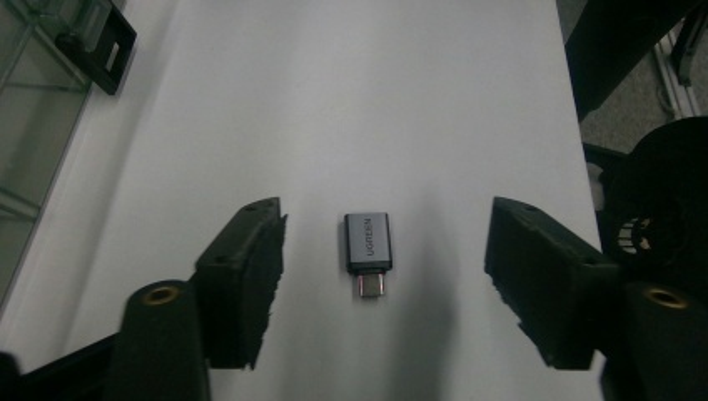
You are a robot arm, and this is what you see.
Operator: How far is pixel [585, 203] away from the adapter seen at [369, 251]?
Robot: ~0.088 meters
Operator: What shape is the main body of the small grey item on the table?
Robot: It is a small rectangular block.
Operator: what's the gap in depth from pixel [232, 335] to pixel [393, 111]
Robot: ~0.077 meters
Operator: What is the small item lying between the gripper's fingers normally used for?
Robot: Connecting USB devices to a USB-C port
Operator: Which is nearer to us in this shot, the adapter seen at [369, 251] or pixel [585, 203]?
Robot: The adapter seen at [369, 251]
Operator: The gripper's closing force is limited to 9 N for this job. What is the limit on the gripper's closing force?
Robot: 9 N
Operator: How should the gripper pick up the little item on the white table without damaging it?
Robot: Grip it gently by the sides of its grey body and avoid pressing on the metal plug.
Operator: I need to know if pixel [136, 239] is closer than 0.05 meters to the camera. (yes/no)
Robot: No
